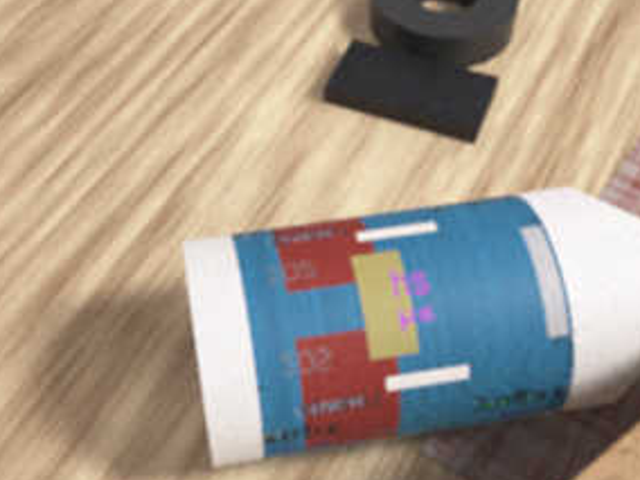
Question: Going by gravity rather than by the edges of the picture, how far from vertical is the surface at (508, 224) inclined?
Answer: Approx. 79°

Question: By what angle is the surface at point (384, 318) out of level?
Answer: Approx. 30°

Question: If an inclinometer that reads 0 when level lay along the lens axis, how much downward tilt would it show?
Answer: Approx. 52°

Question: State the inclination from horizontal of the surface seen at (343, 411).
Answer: Approx. 74°

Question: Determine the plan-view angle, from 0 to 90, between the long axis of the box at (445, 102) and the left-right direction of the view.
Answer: Approx. 22°

